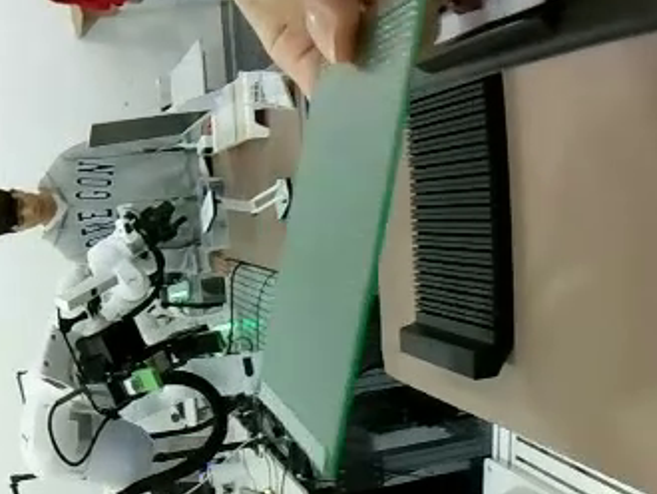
Find out if the spot at column 602, row 259 is farther than 56 inches from the camera
(Y/N) N.
Looking at this photo, would you say the spot at column 504, row 367 is nearer to the camera than the spot at column 596, row 220? (Y/N) N.
What is the distance between the spot at column 235, row 152 and the spot at column 6, row 210, measured point to point? Going straight from the spot at column 235, row 152 to the spot at column 6, row 210 covers 38.8 inches.
Please tell me the depth of the spot at column 6, row 210 as seen from the camera. The z-distance from the camera to the spot at column 6, row 210 is 103.1 inches.
